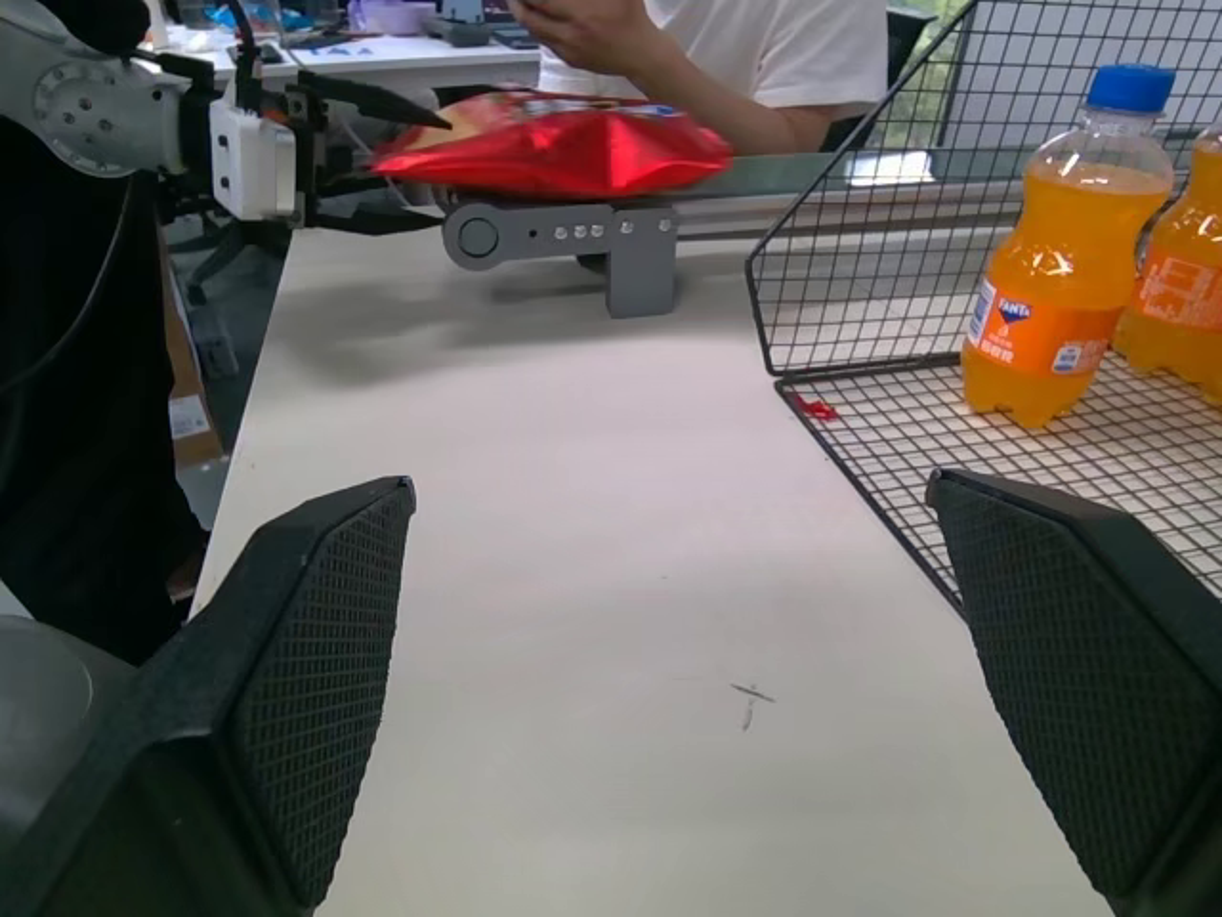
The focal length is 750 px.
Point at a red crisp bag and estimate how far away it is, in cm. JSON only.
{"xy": [520, 144], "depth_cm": 43.2}
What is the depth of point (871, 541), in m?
0.315
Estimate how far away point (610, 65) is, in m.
0.681
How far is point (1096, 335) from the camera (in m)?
0.354
